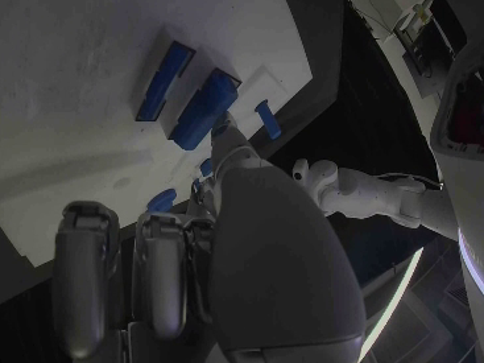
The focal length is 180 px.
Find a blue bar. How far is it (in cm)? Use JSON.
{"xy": [177, 56], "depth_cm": 8.8}
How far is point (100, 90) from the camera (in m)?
0.09
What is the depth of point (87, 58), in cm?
6.6
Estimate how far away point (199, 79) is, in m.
0.11
